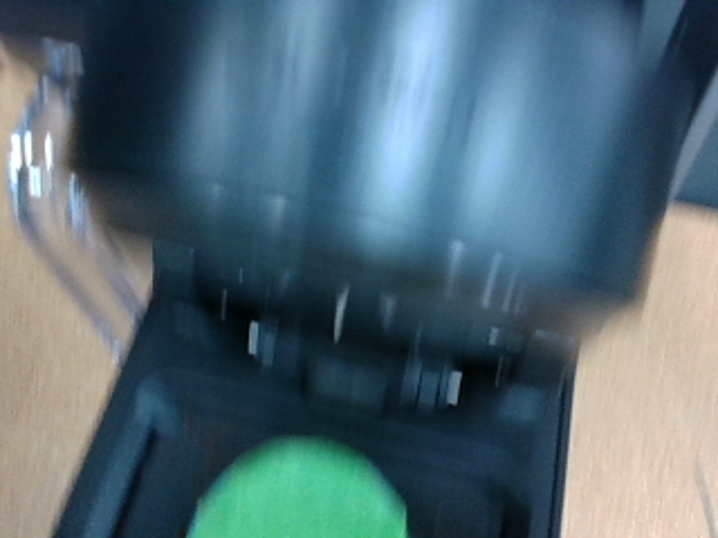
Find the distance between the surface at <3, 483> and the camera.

427 millimetres

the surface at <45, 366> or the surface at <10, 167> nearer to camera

the surface at <45, 366>

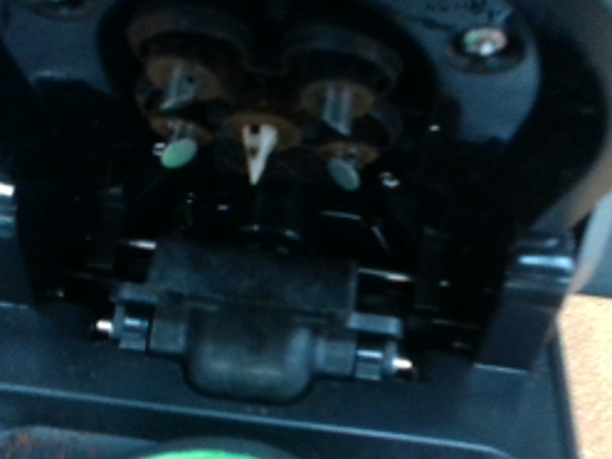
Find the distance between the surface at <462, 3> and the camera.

80 millimetres

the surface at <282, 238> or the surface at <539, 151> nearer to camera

the surface at <539, 151>

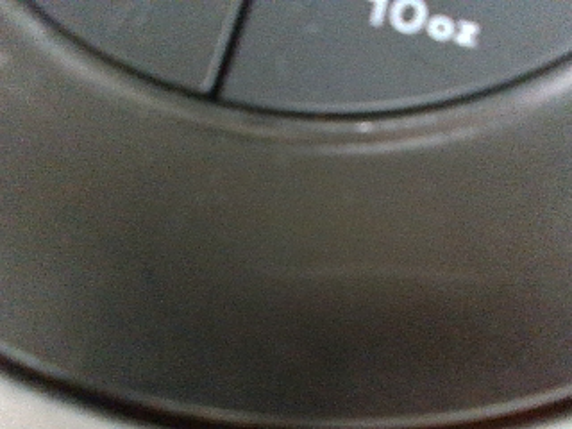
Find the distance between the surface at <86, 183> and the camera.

41 millimetres

